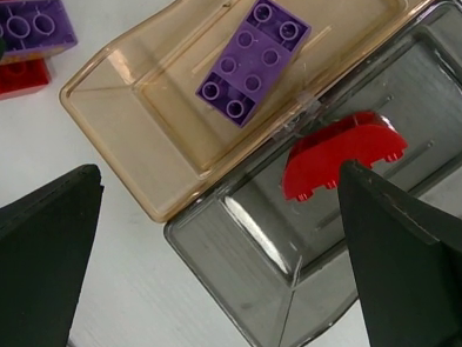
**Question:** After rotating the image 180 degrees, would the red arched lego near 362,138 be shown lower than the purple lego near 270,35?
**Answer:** no

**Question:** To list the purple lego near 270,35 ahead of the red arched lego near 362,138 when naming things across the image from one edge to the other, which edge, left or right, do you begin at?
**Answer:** left

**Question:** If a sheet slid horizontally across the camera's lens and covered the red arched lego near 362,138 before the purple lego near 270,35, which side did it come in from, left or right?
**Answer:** right

